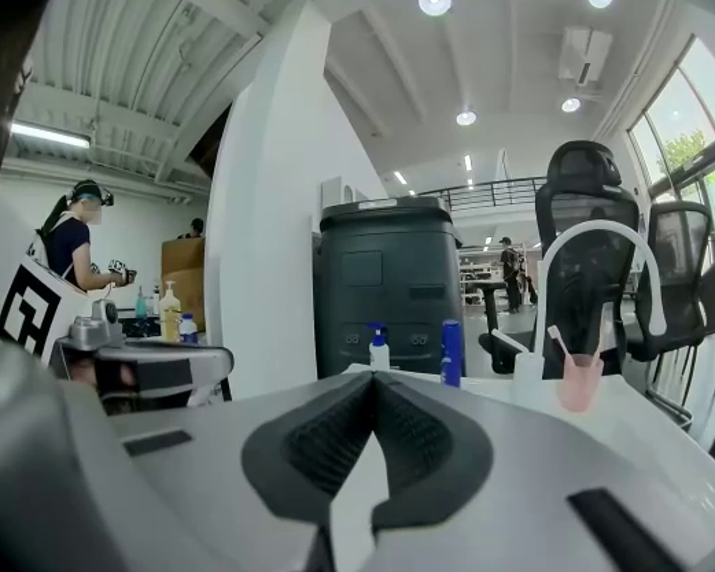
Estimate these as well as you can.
Of the point at (463, 154) and the point at (485, 106), the one in front from the camera's view is the point at (485, 106).
From the camera's viewpoint, the farther of the point at (417, 179) and the point at (552, 170) is the point at (417, 179).
The distance of the point at (417, 179) from the point at (463, 154) is about 1.68 meters.
The camera sees the point at (205, 192) at a depth of 3.03 meters.
As the crow flies, the point at (350, 294) to the point at (485, 106) is 6.32 meters.
From the lens, the point at (276, 173) is about 0.59 meters away.
Measured in 3D, the distance from the point at (276, 173) to the point at (205, 192) is 3.67 meters.
In this image, the depth of the point at (350, 294) is roughly 0.74 meters.
